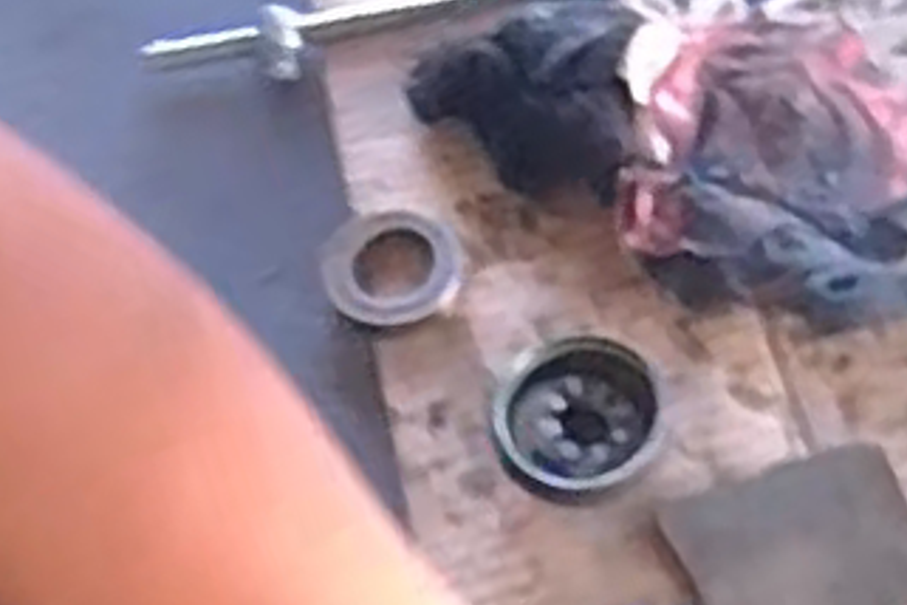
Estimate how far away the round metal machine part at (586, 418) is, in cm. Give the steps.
Edges: (489, 418), (660, 418)
Actual span ~ 7.0 cm
Span in pixels = 660 - 489 = 171 px
Focal length ~ 1670 px
Depth = focal length * actual span / span in pixels = 1670 * 7.0 / 171 = 68.4 cm
